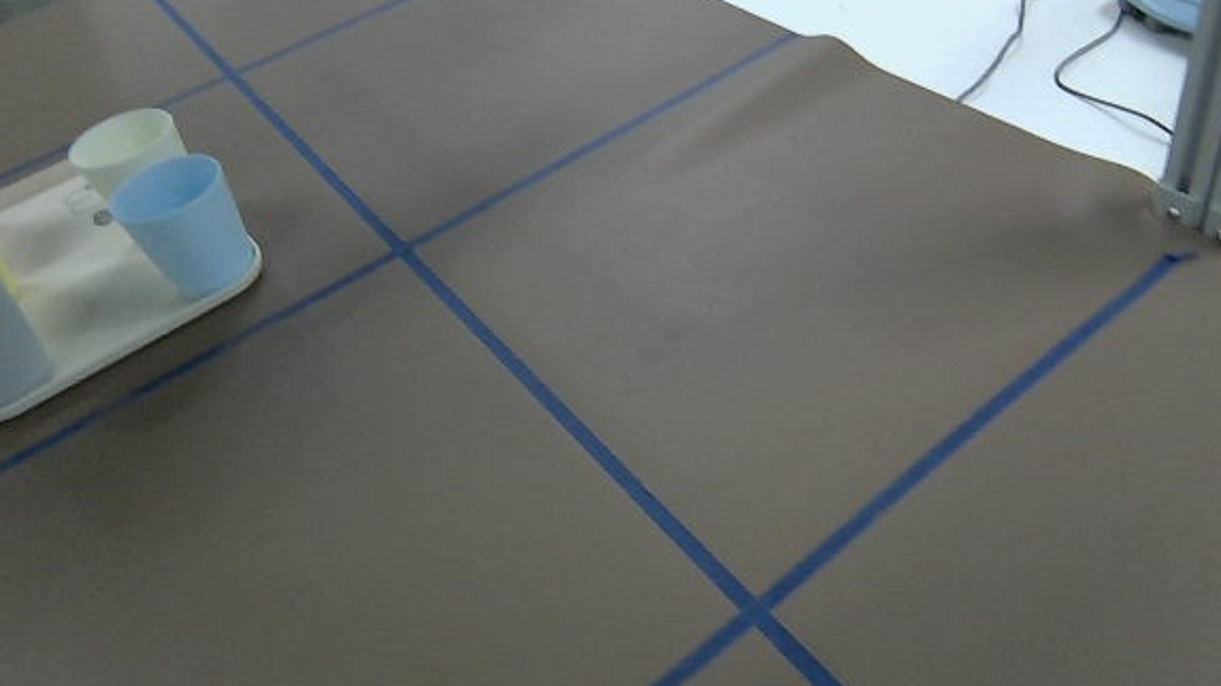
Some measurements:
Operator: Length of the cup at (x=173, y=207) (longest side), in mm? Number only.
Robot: 99
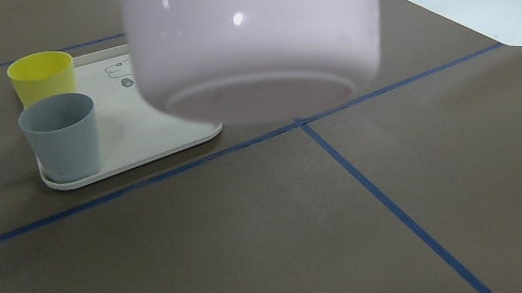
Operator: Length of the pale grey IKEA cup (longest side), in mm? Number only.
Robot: 99
